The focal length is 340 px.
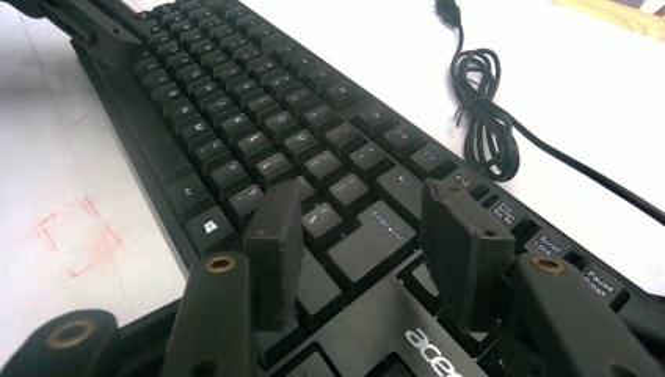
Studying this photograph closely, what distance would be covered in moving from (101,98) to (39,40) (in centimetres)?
14.3

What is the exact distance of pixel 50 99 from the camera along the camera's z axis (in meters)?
0.233

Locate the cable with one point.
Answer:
[482,118]

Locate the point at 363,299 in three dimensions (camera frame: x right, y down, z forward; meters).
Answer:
(0.011, 0.041, 0.124)

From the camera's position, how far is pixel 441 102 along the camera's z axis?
221mm

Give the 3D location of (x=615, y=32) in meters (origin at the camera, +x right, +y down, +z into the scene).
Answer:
(0.229, -0.125, 0.273)

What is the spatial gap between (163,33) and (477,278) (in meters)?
0.265

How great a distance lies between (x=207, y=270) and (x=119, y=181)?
151 millimetres

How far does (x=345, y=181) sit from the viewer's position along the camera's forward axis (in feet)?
0.500

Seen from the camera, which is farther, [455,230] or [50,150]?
[50,150]

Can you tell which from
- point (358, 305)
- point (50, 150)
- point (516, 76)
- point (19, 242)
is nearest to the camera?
point (358, 305)

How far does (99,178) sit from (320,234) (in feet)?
0.447

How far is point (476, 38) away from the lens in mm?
269

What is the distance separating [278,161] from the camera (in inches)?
6.39

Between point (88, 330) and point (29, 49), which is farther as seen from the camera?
point (29, 49)

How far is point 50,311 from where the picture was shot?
0.141m

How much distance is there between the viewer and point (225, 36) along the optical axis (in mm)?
238

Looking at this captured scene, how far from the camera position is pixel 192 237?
0.465 feet
